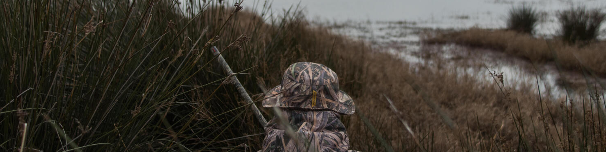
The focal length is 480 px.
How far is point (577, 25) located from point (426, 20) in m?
4.78

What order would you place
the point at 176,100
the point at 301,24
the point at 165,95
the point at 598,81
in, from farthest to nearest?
the point at 301,24, the point at 176,100, the point at 165,95, the point at 598,81

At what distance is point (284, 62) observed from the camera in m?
3.11

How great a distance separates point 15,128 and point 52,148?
0.56 feet

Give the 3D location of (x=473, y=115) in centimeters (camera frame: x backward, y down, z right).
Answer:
(-433, 36, 155)

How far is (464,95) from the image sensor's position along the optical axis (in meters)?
4.98

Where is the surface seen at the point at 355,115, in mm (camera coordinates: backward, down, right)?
(-3701, 302, 405)

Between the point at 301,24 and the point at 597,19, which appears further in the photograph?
the point at 597,19

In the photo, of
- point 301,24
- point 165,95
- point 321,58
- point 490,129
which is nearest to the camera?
point 165,95

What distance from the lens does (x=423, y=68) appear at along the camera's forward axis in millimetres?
6633

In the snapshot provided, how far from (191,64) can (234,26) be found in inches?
57.1

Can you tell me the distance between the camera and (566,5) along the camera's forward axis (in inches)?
524

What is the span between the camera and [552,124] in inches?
160

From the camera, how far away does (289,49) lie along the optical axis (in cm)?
403

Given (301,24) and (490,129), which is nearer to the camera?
(490,129)

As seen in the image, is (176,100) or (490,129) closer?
(176,100)

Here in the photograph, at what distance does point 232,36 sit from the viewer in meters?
3.32

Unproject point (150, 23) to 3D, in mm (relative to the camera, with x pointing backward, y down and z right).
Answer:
(-2654, -290, -843)

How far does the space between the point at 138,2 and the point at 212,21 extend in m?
0.53

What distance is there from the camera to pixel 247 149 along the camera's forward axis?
2.74 m

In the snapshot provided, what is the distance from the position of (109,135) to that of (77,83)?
22 centimetres

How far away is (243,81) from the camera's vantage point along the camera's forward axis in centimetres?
290

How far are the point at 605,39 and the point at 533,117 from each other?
18.6 ft
